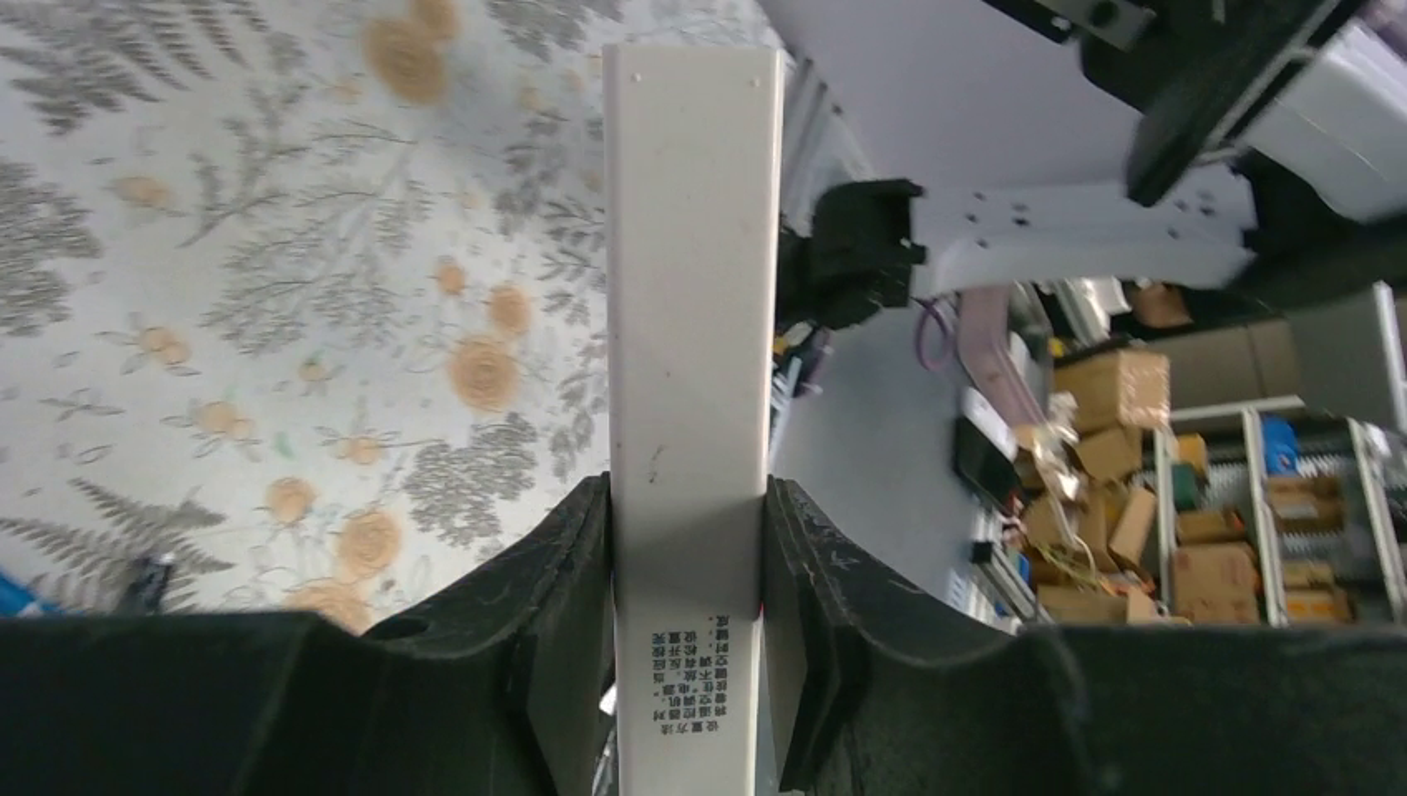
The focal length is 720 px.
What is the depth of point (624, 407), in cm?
12.0
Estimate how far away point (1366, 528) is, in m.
3.22
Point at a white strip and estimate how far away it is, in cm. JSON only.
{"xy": [691, 98], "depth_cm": 10.8}
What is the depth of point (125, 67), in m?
0.28
